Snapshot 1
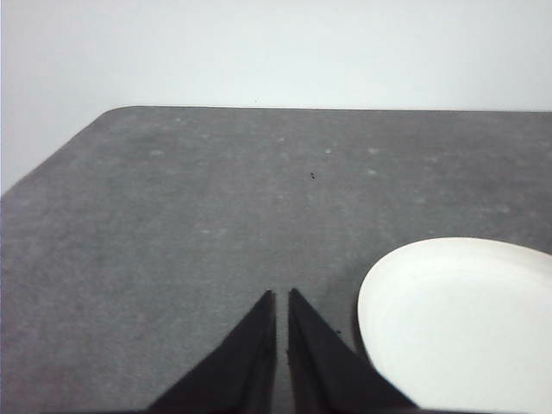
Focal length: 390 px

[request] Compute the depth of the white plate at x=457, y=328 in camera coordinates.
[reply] About 28.5 centimetres
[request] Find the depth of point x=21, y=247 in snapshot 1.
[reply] About 35.5 centimetres
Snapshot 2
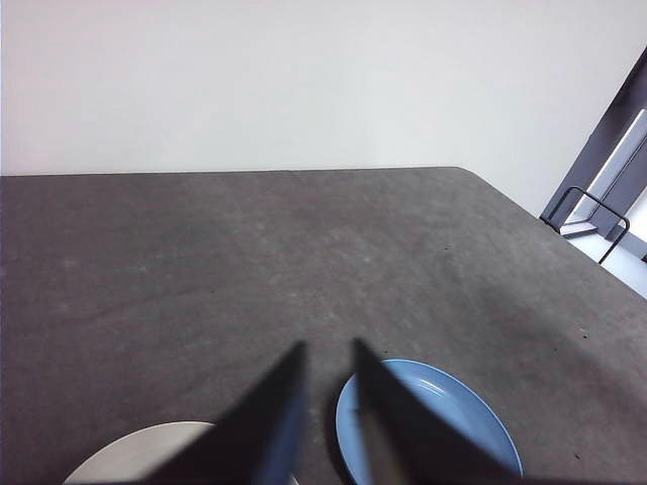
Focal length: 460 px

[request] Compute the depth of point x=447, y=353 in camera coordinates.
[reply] About 62.4 centimetres
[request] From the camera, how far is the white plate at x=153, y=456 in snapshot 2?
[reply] About 38.7 centimetres
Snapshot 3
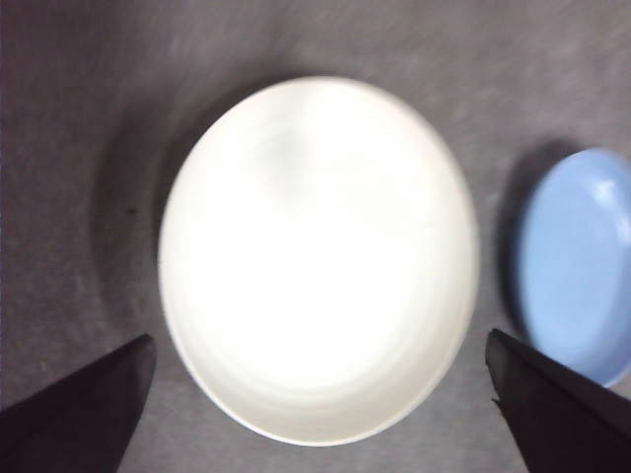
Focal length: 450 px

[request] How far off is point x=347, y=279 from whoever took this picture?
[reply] About 28.5 centimetres
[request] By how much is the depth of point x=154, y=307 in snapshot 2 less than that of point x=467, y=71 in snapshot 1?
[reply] 18.4 centimetres
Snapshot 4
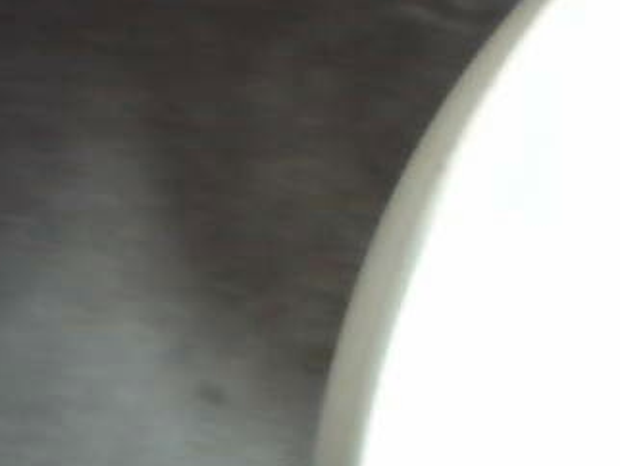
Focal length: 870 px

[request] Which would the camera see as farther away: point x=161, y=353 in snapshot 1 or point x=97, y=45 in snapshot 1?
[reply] Point x=97, y=45 in snapshot 1
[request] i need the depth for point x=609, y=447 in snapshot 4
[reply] About 16.9 centimetres
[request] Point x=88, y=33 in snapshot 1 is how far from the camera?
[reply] About 65.9 centimetres
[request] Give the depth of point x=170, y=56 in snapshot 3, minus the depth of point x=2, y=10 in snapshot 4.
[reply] 5.7 centimetres
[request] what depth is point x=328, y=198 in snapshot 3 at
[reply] About 28.0 centimetres
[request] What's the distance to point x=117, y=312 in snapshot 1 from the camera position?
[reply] About 29.0 centimetres
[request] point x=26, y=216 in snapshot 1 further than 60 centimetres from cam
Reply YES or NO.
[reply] NO
